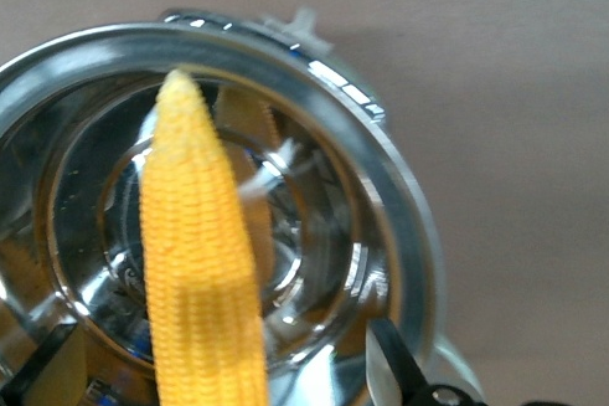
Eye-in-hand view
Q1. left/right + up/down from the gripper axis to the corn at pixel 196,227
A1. left by 13 millimetres, up by 29 millimetres

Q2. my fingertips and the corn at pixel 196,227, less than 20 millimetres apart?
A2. no

